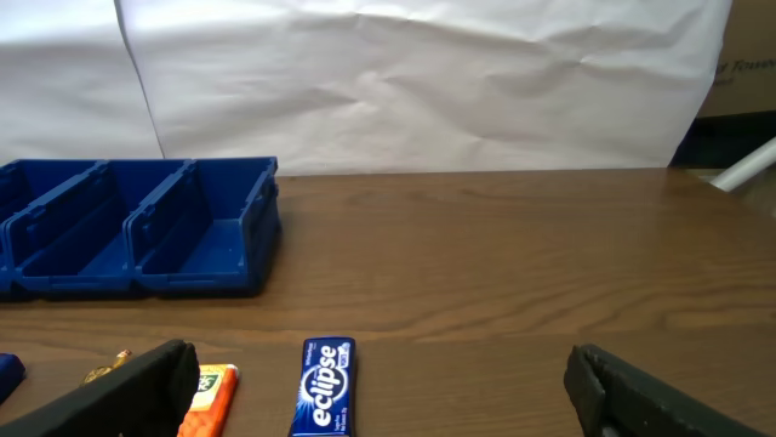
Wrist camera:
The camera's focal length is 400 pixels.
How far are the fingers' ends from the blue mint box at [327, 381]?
I estimate 7.3 in.

